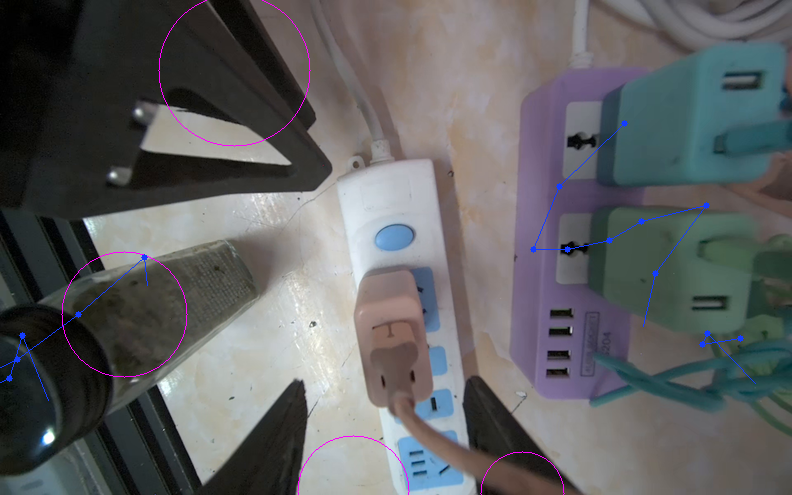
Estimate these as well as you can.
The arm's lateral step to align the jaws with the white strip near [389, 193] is 0.4 centimeters to the right.
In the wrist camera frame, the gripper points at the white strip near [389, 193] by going up.
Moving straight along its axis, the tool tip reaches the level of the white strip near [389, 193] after 7.2 centimeters.
